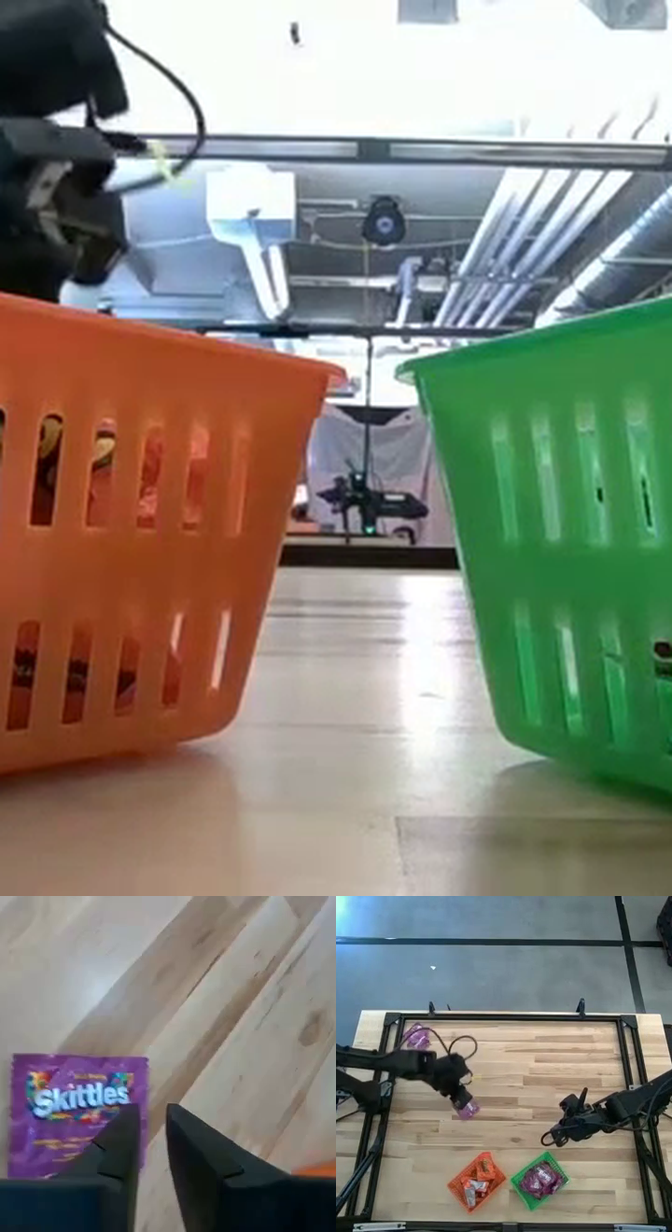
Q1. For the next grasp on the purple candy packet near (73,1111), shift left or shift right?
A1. left

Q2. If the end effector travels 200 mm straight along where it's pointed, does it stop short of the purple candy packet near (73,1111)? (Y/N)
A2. N

